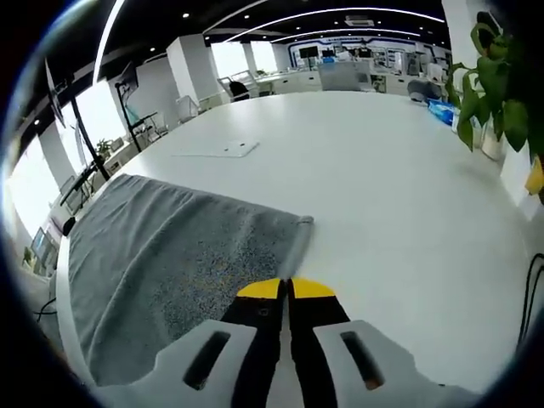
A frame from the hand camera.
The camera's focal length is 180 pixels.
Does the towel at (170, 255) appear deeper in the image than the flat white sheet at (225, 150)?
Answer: No
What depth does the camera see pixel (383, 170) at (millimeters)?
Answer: 197 millimeters
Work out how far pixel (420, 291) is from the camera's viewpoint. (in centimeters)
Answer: 8.8 centimeters
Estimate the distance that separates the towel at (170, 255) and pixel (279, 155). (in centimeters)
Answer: 20.6 centimeters
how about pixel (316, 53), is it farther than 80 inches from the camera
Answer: Yes
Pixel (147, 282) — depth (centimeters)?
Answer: 13.5 centimeters
